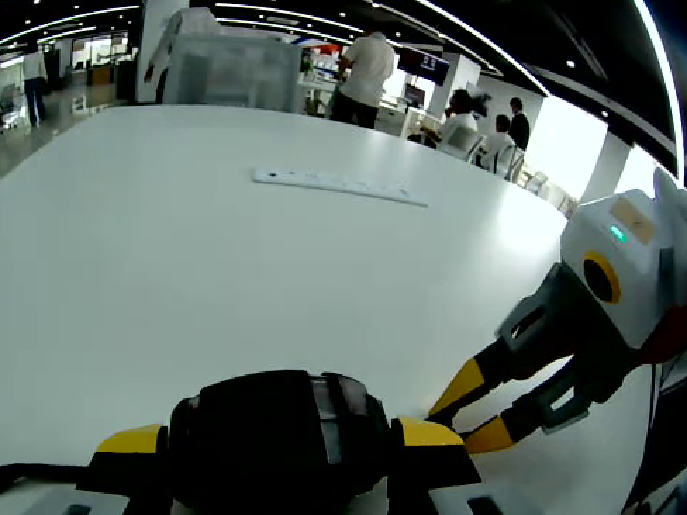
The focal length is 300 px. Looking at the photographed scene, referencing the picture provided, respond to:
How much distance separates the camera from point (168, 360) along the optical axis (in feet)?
0.497

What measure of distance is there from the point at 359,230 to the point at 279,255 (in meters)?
0.118

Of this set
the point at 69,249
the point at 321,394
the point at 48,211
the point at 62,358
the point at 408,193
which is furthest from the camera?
the point at 408,193

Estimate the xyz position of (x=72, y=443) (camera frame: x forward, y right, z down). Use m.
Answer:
(0.084, -0.138, 0.098)

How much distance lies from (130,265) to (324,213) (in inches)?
8.90

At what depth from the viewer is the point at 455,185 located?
72.0 centimetres

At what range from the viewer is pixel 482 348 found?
0.255 m

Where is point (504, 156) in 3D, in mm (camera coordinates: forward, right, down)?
(3179, 2035, -1247)

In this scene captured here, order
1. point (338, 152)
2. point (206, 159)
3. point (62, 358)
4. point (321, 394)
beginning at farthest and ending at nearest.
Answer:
point (338, 152), point (206, 159), point (62, 358), point (321, 394)

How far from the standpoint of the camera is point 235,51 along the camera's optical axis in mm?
801

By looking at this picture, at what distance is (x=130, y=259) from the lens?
0.203 m

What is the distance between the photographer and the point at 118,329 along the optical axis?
15.2 cm

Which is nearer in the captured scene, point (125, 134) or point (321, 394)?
point (321, 394)

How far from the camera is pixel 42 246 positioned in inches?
6.72

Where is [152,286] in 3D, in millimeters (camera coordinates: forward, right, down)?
(190, -141, 20)

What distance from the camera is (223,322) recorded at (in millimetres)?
189

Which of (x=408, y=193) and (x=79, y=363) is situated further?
(x=408, y=193)

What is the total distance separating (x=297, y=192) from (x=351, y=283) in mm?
174

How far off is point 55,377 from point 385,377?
221 mm

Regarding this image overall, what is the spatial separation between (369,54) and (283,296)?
3.194 m

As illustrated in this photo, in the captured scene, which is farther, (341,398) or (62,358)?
(62,358)

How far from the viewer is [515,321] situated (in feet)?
0.561

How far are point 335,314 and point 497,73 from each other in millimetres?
7403
